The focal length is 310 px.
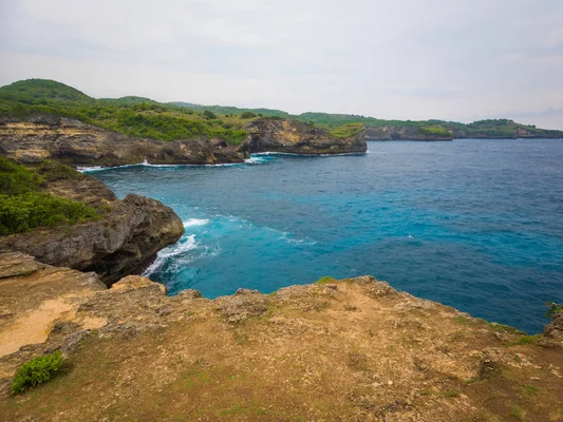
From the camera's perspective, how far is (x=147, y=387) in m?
10.6

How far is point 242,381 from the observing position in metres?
10.7

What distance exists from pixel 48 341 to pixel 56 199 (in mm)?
15864

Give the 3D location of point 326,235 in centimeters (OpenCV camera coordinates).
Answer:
(579, 315, 3883)

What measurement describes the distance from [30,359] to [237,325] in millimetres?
7884

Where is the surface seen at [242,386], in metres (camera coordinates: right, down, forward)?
(-1.29, 5.89, 10.40)

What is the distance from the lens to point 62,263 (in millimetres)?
22892

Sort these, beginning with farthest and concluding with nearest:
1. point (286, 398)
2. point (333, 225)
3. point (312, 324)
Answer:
point (333, 225)
point (312, 324)
point (286, 398)

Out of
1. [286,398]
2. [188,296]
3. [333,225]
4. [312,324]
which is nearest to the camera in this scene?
[286,398]

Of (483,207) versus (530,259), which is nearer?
(530,259)

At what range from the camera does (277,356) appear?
39.3ft

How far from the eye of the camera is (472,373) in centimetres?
1048

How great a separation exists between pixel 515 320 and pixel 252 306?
20.4 metres

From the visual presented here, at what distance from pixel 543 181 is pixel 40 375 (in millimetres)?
89943

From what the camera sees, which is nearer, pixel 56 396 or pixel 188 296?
pixel 56 396

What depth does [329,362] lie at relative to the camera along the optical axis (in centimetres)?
1161

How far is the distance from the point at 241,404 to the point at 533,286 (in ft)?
94.1

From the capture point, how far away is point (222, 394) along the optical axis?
10.1 meters

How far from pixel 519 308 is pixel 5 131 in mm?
92860

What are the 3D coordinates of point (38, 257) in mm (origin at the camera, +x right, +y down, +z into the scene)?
(-16541, 3220, 21802)

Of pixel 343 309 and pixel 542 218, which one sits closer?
pixel 343 309

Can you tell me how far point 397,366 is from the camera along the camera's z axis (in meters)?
11.4

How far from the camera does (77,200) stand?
2937 cm
